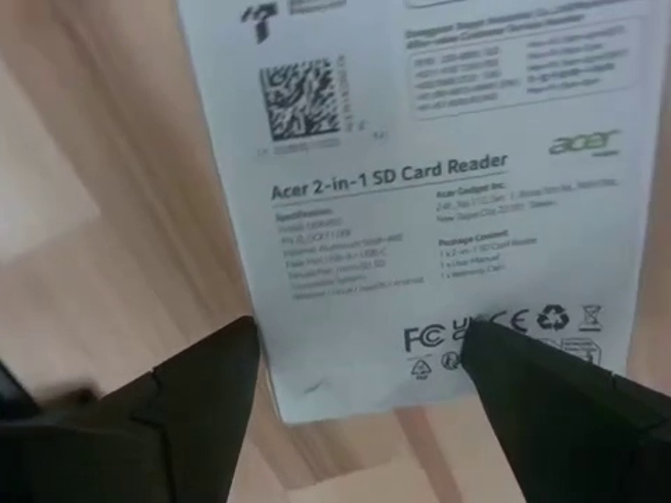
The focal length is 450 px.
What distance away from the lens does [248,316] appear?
94 mm

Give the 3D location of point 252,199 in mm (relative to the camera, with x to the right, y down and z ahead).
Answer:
(-16, -10, 87)

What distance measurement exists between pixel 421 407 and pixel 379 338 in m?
0.018

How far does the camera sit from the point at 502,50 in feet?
0.259

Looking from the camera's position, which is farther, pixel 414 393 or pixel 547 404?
pixel 414 393

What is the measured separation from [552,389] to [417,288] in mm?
32

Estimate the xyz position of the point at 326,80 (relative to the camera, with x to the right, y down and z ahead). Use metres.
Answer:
(-0.002, -0.030, 0.080)

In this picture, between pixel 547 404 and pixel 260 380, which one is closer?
pixel 547 404

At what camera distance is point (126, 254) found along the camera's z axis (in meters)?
0.084

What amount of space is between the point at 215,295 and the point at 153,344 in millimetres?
17

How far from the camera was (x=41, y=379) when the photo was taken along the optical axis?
3.62 inches

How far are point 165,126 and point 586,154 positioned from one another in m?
0.076

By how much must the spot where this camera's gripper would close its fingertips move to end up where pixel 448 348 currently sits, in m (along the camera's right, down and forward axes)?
(0.017, 0.002, -0.008)

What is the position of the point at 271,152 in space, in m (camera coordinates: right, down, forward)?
(-0.012, -0.018, 0.084)

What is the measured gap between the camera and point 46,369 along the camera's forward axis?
3.60 inches

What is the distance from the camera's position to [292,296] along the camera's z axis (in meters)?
0.095

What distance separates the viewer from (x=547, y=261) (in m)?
0.093

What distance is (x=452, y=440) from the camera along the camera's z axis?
0.340 ft

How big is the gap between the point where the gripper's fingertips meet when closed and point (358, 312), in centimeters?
1.4

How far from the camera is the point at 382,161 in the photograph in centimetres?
8.6

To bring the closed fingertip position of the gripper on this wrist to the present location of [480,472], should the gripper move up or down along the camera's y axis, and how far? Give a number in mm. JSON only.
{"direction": "down", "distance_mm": 33}

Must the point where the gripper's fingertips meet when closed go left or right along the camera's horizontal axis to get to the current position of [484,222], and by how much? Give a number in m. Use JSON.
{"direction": "right", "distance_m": 0.021}
